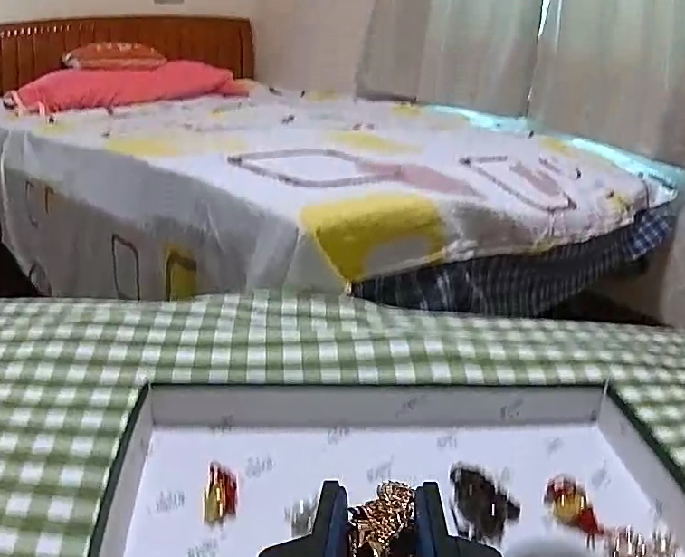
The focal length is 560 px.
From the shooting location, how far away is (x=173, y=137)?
104.2cm

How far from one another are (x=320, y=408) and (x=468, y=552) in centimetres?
27.9

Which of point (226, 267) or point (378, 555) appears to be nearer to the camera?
point (378, 555)

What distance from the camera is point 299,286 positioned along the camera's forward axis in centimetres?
59.6

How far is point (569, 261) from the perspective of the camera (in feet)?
3.59

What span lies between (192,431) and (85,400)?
9.5 centimetres

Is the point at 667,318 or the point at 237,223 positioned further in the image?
the point at 667,318

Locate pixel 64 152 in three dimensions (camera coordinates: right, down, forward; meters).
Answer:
(-0.588, -0.284, 1.067)

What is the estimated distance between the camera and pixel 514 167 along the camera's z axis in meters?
1.19

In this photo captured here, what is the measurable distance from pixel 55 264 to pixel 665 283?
1.78 m

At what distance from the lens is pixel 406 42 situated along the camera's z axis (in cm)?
207.7

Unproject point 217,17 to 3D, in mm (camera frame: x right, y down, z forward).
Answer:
(-661, -1380, 2659)

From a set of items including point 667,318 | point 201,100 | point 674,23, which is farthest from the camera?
point 201,100

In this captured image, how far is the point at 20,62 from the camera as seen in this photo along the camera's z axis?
197.4 cm

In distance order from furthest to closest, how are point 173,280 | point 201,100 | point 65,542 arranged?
point 201,100
point 173,280
point 65,542

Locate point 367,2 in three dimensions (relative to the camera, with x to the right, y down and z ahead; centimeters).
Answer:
(9.1, -123.4, 226.9)

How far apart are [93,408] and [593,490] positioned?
34.9 cm

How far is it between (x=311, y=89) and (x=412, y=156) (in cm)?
171.1

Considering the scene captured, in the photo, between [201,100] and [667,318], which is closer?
[667,318]

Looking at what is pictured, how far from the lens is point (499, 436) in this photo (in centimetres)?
36.8

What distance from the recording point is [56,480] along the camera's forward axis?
294 millimetres

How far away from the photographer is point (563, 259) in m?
1.06

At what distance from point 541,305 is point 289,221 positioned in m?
0.68
